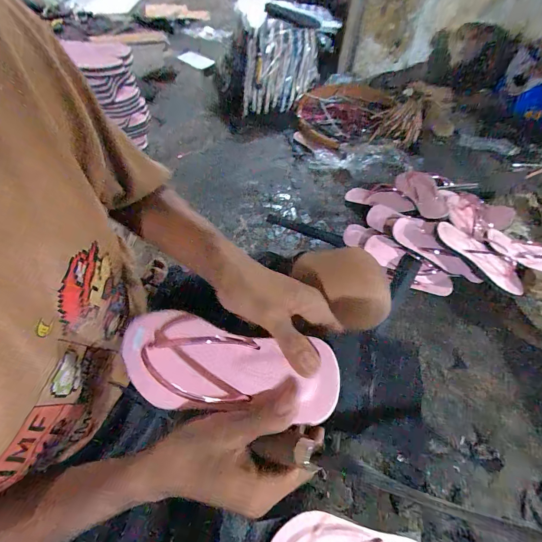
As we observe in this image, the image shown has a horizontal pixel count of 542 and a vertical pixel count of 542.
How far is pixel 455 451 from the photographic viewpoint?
23.47 inches

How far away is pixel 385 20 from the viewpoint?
1206 mm

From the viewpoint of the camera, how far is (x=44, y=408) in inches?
10.35

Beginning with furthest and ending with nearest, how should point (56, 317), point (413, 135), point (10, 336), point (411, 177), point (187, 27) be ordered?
point (187, 27)
point (413, 135)
point (411, 177)
point (56, 317)
point (10, 336)

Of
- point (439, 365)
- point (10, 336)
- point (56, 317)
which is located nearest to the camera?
point (10, 336)

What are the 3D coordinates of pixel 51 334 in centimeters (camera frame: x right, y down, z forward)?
(-18.0, 5.2, 24.9)

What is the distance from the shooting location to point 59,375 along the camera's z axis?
268 millimetres

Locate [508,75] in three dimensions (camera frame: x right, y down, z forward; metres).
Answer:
(1.028, -0.846, 1.311)

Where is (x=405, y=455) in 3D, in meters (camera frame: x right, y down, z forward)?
(0.261, 0.359, 0.589)

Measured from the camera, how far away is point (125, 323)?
1.169ft

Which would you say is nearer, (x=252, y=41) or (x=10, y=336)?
(x=10, y=336)

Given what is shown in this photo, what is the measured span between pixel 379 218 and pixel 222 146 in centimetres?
76.1

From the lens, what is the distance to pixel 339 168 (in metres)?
1.118

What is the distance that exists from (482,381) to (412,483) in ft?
0.925

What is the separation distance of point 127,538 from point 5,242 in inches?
15.31

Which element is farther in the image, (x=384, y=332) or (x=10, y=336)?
(x=384, y=332)

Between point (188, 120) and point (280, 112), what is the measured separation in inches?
15.99

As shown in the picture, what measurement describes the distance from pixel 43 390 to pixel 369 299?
0.316m

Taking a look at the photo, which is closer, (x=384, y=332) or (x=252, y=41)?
(x=384, y=332)

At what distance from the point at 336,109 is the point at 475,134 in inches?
23.99

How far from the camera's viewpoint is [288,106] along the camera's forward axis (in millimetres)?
1325

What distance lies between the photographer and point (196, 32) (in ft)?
6.140

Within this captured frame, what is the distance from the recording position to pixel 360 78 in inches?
59.93
